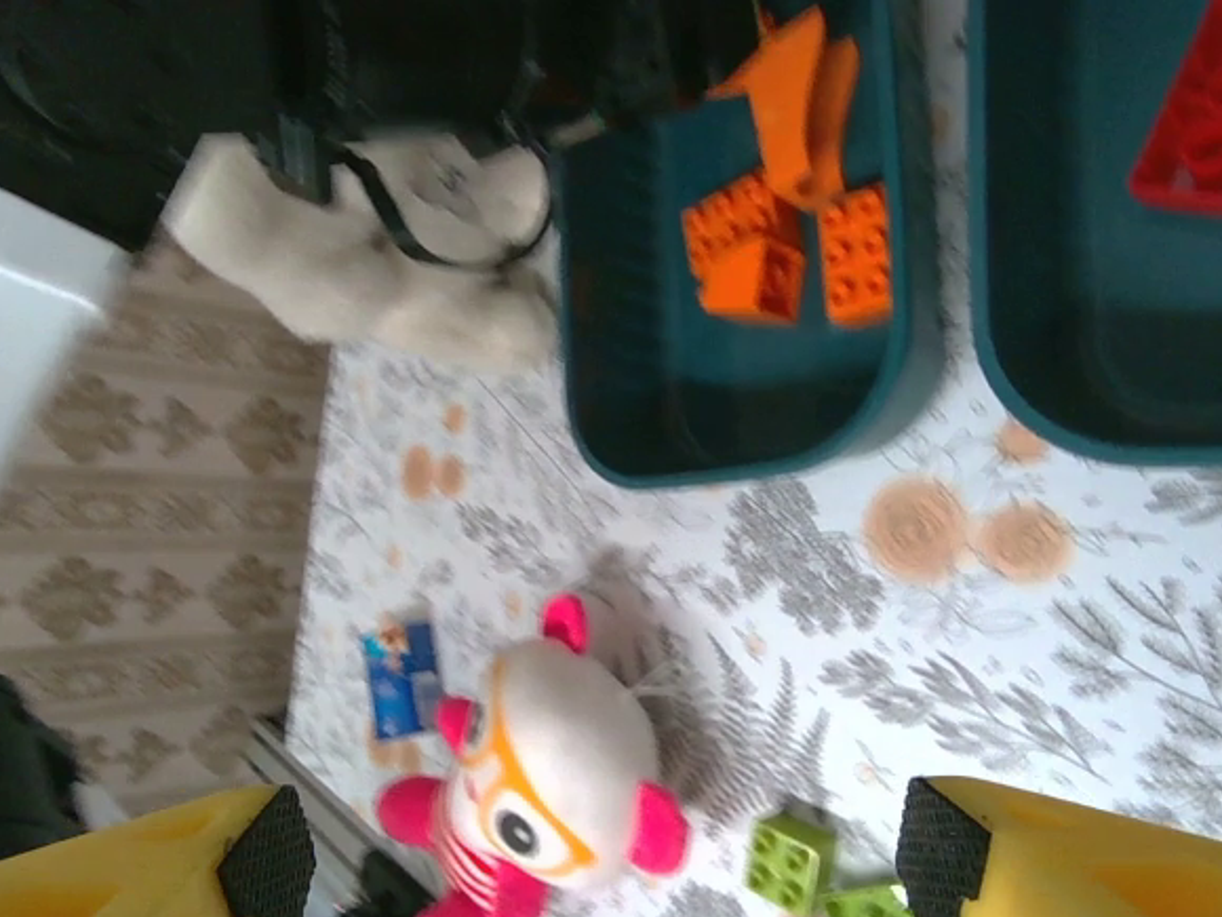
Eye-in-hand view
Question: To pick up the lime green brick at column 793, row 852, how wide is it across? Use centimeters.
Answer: 3.4cm

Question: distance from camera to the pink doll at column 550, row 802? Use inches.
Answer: 14.4in

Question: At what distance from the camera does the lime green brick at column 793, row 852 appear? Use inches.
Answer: 13.5in

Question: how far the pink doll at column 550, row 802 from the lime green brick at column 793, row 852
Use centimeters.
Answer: 10.6cm

